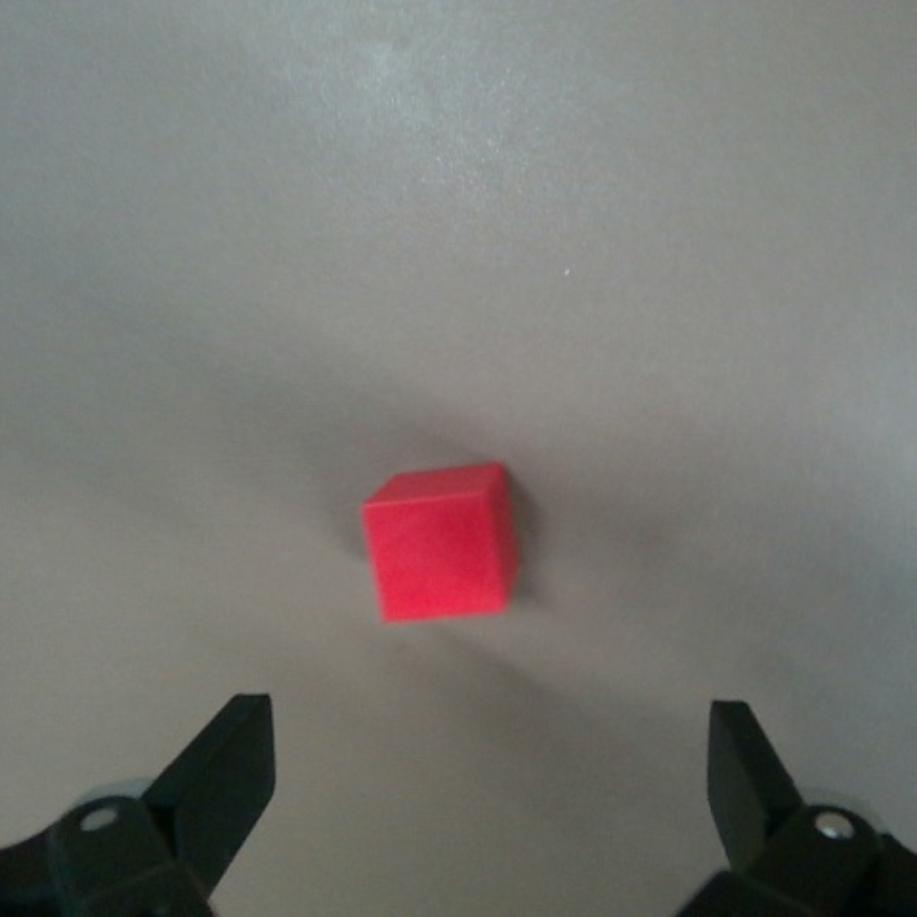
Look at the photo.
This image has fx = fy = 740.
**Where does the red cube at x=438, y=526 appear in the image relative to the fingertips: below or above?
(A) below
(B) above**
(B)

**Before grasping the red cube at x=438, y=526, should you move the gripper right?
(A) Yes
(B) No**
(B)

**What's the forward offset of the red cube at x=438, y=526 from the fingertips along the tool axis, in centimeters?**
2.1cm

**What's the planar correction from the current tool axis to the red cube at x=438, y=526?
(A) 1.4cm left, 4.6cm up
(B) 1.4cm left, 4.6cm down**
(A)

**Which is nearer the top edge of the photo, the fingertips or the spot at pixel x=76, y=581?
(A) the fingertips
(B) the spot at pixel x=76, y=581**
(B)

